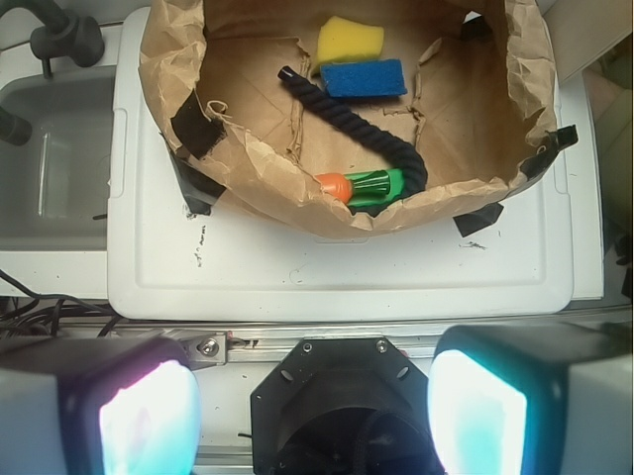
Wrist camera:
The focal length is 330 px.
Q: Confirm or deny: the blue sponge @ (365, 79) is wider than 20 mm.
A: yes
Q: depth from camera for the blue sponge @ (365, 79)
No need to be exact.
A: 265 mm
